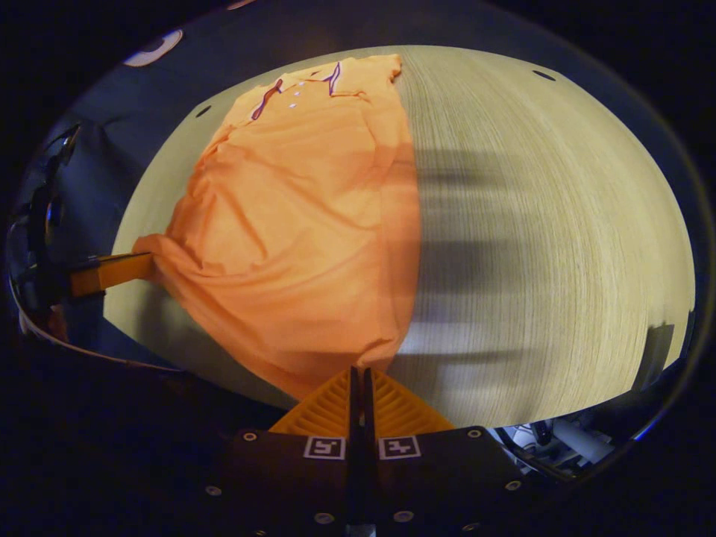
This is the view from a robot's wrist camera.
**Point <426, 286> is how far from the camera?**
Point <426, 286> is at a depth of 15 cm.

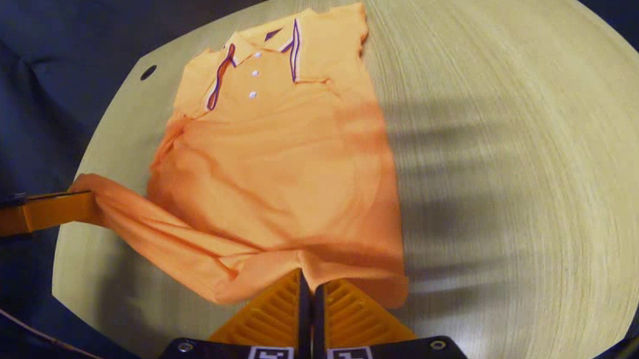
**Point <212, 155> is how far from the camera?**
Point <212, 155> is at a depth of 28 cm.

